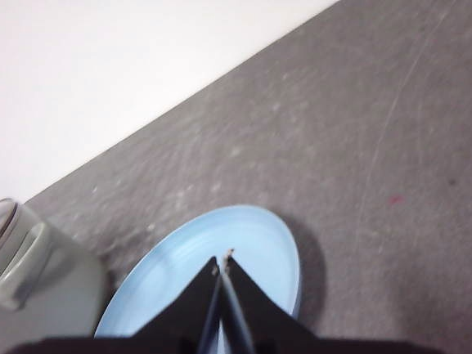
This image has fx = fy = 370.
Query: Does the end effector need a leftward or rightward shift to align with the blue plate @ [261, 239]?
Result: Right.
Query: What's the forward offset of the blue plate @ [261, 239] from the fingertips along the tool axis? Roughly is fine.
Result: 6 inches.
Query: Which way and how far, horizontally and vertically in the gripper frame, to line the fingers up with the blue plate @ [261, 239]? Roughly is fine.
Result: Right: 1 inch / down: 3 inches.
